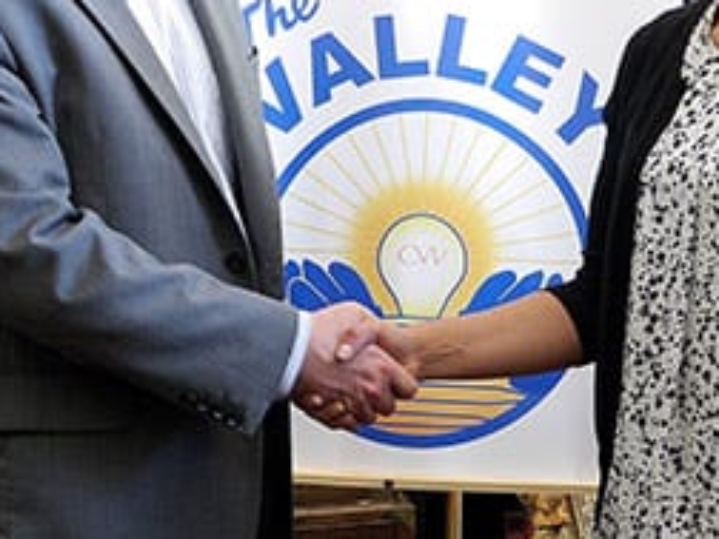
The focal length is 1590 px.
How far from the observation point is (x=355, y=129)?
7.30 ft

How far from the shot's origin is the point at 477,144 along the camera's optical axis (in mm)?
2203

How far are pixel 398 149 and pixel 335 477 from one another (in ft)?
1.55

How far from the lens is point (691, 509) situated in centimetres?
135

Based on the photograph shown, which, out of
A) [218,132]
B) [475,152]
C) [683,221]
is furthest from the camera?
[475,152]

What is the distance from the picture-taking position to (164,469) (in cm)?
151

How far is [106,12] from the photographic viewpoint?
146 centimetres

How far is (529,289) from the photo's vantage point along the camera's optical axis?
2213 millimetres

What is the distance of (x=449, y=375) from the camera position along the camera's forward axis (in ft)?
5.77

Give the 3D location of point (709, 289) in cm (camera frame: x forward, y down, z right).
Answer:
(132, 2, 29)

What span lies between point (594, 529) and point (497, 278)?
2.50 feet

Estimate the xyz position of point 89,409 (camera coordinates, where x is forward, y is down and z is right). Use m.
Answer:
(1.47, 0.13, -0.24)

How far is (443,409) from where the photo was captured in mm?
2226

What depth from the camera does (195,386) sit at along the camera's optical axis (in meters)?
1.45

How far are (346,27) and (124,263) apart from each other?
0.91 metres

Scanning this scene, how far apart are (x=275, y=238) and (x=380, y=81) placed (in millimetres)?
614

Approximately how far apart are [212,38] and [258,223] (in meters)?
0.20

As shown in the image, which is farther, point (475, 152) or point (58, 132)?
point (475, 152)

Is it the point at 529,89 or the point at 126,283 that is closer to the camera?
the point at 126,283

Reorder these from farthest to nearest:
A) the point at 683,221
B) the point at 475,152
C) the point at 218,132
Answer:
the point at 475,152 > the point at 218,132 > the point at 683,221

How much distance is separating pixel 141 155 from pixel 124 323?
0.55 feet

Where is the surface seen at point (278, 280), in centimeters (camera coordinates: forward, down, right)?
(166, 1, -8)

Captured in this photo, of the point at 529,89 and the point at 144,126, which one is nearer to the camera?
the point at 144,126
